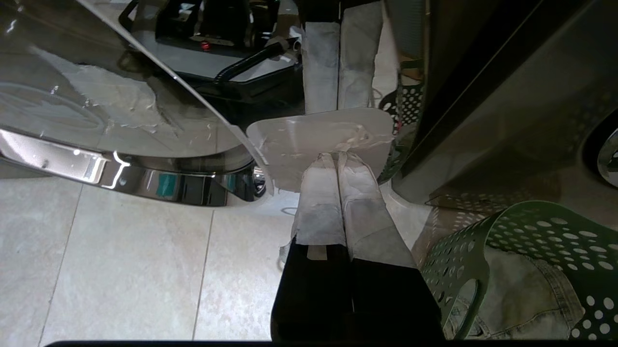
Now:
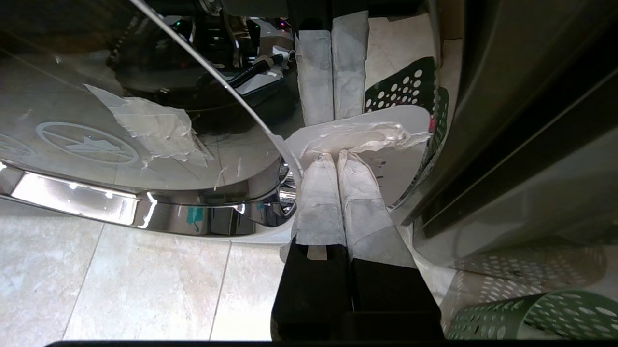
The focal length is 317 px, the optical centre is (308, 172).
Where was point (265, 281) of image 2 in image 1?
[252, 228]
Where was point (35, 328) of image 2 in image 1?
[23, 287]
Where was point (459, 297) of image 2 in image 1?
[434, 231]
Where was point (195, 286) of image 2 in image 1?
[183, 237]
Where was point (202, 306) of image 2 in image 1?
[192, 255]
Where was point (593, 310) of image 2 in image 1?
[549, 221]
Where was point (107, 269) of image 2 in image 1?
[92, 226]
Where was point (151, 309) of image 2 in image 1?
[141, 261]
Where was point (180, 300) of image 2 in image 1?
[170, 251]
